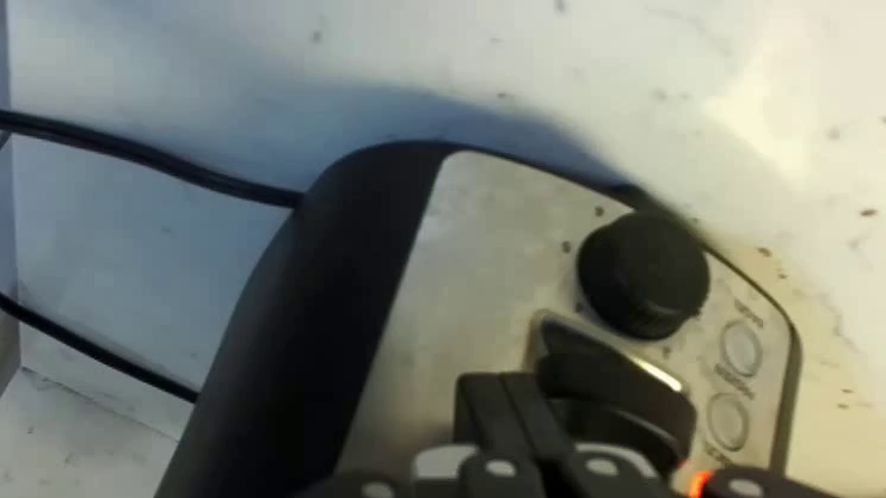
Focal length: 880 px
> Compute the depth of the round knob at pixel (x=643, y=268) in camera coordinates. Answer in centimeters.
18.6 centimeters
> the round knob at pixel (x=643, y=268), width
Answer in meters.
0.028 meters
